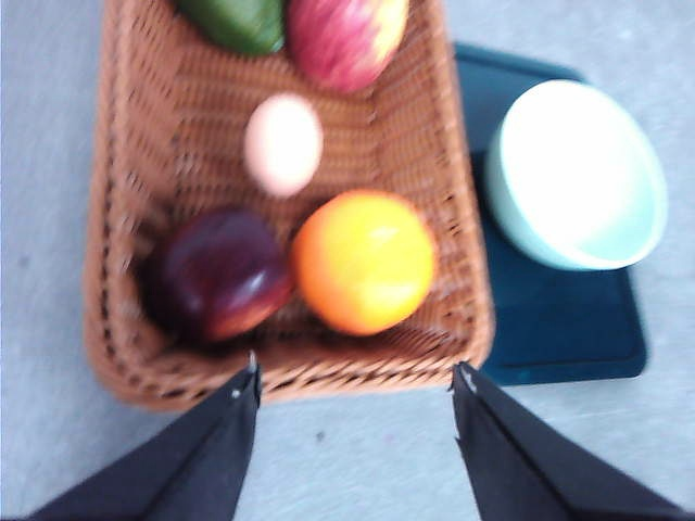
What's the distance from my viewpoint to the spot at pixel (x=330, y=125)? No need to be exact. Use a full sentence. The spot at pixel (x=330, y=125) lies at roughly 34 centimeters from the camera.
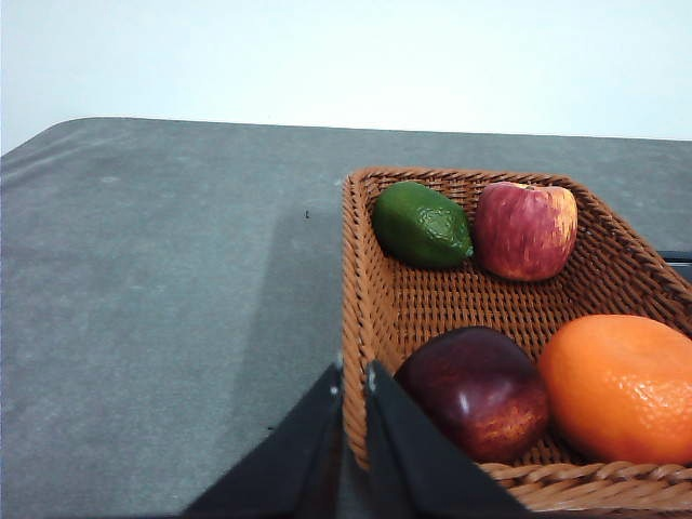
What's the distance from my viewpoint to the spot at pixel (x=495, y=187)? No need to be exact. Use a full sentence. The spot at pixel (x=495, y=187) lies at roughly 36 centimeters from the camera.
